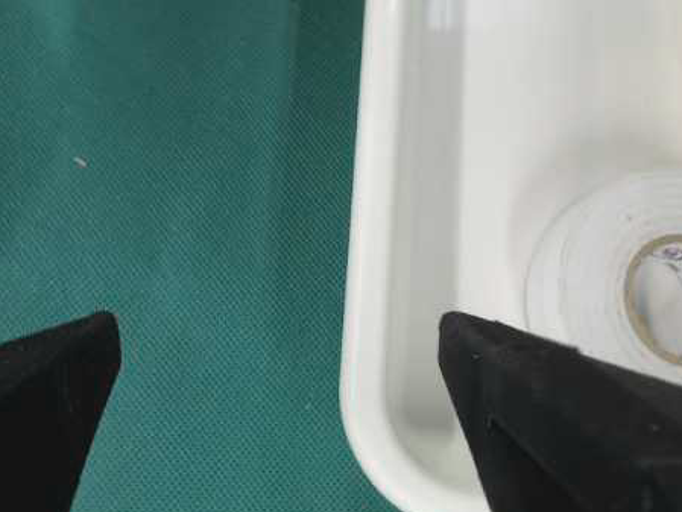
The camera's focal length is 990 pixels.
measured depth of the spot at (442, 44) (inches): 12
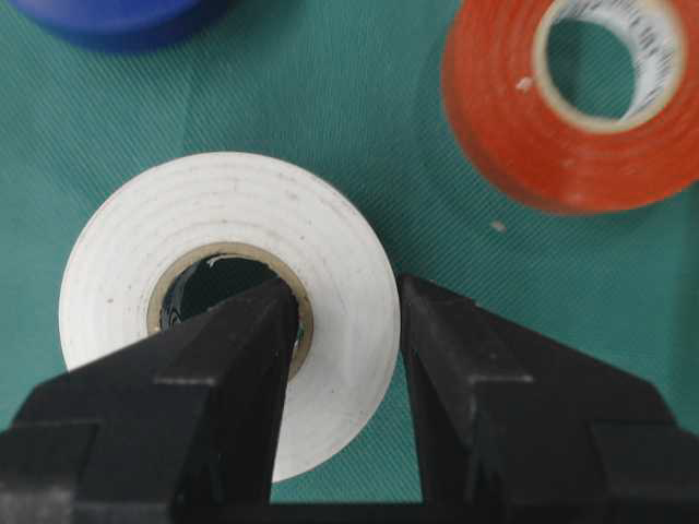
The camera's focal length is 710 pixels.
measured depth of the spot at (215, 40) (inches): 7
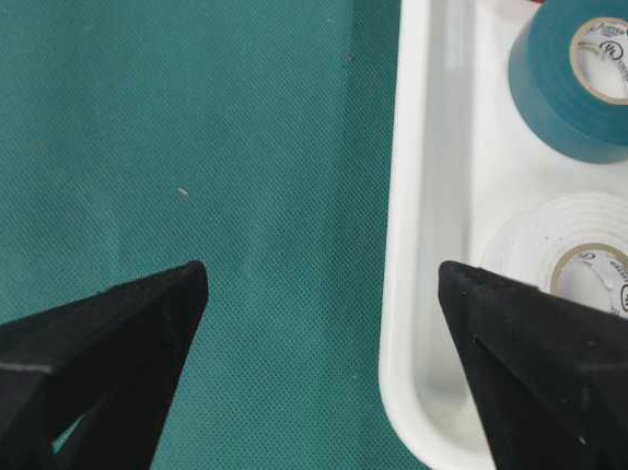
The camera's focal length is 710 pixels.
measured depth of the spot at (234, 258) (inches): 10
